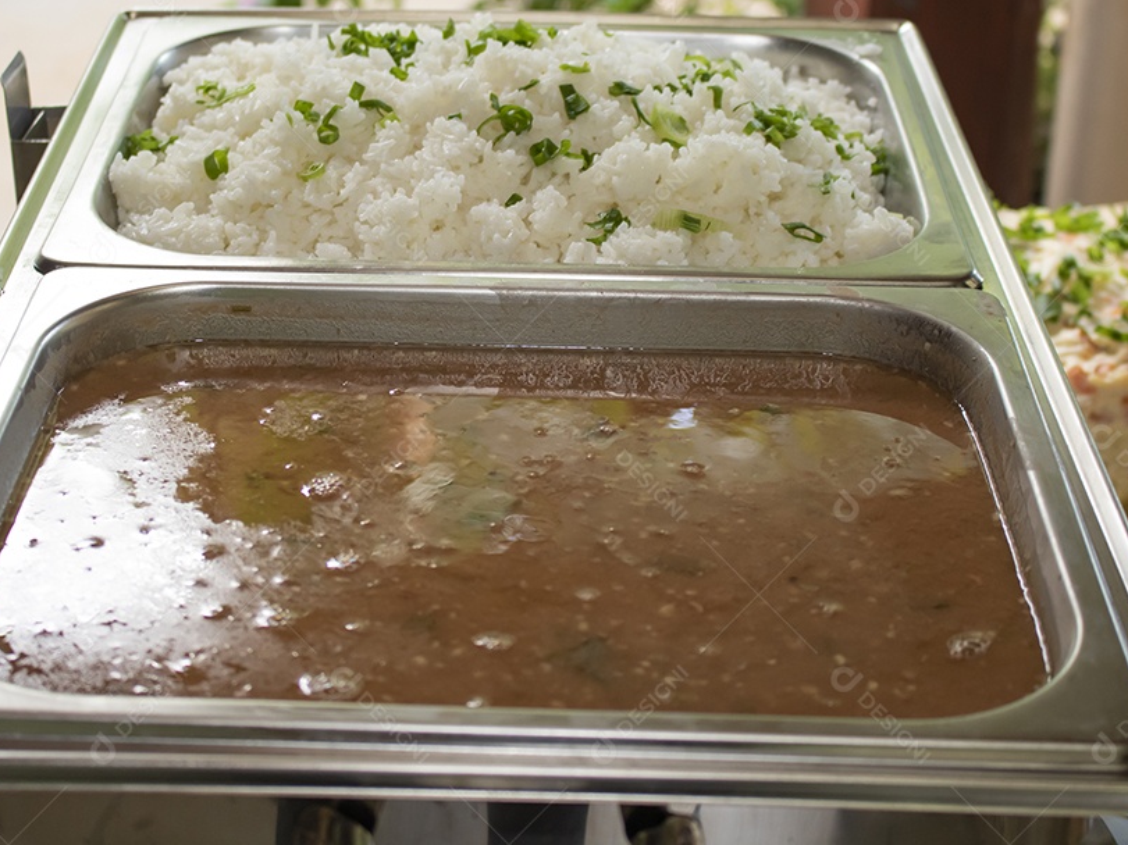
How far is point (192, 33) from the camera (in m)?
1.062
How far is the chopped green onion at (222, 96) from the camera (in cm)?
105.9
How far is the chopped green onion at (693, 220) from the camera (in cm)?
99.0
